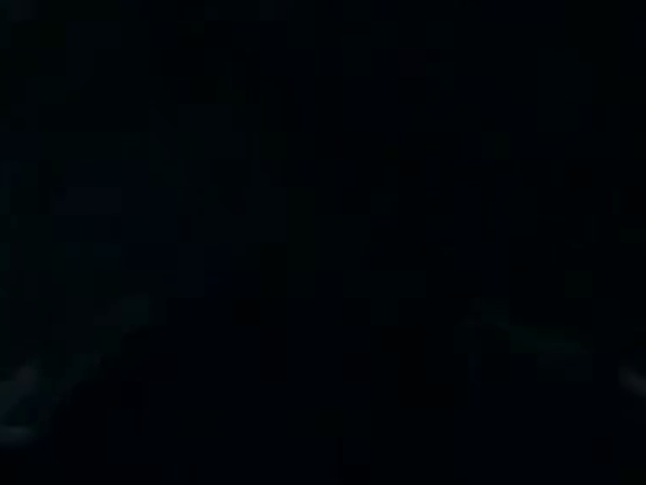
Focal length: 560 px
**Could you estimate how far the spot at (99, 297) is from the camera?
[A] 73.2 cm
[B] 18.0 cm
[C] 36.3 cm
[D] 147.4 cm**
B

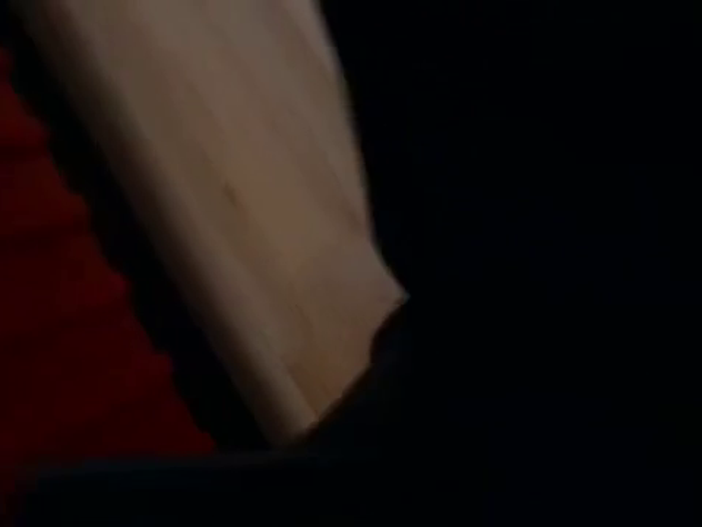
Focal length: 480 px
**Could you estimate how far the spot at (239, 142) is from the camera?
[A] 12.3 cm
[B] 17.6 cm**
B

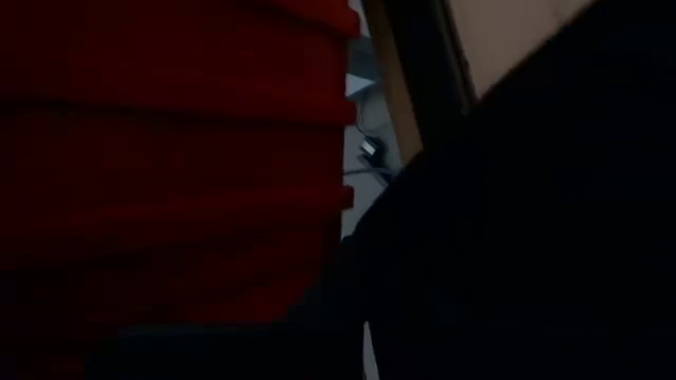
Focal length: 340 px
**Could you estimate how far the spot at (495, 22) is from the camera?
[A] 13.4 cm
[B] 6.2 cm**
A

